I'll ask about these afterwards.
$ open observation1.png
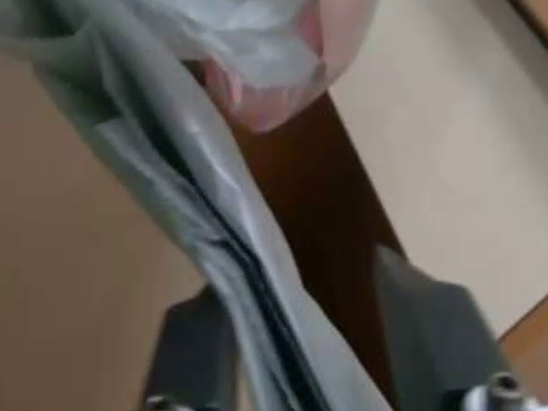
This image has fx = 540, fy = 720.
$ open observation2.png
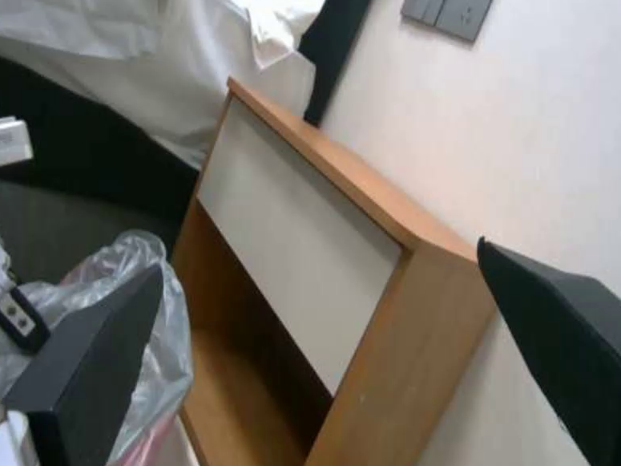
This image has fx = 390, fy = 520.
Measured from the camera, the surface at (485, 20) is 28.4 inches away.
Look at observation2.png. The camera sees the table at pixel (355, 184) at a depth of 18.3 inches.
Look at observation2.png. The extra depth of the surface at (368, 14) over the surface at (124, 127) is 10.7 inches.
